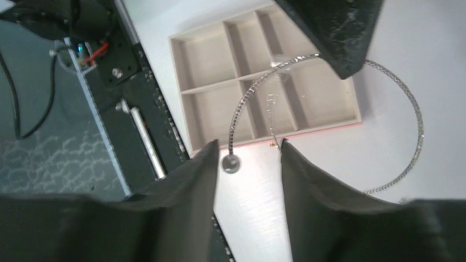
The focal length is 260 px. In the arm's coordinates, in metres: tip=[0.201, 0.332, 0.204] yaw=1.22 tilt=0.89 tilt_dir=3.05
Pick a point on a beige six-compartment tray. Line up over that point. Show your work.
Beige six-compartment tray: pixel (226, 52)
Spot straight below the gripper: (292, 126)
Offset right in the picture: about -0.094 m
Offset up in the picture: about 0.098 m
Picture right, in the arm's axes = (cos(yaw), sin(yaw)) = (cos(1.22), sin(1.22)) = (0.344, 0.939)
Picture up, in the arm's axes = (-sin(yaw), cos(yaw)) = (-0.939, 0.344)
Move = offset right * picture right + offset up * picture up = -0.094 * (0.344, 0.939) + 0.098 * (-0.939, 0.344) = (-0.124, -0.055) m
New position = tip + move = (0.201, 0.332) + (-0.124, -0.055) = (0.077, 0.277) m
Distance to move = sqrt((-0.124)^2 + (-0.055)^2) = 0.136 m
Lined up to begin with (within 0.02 m)? 0.136 >= 0.02, so no
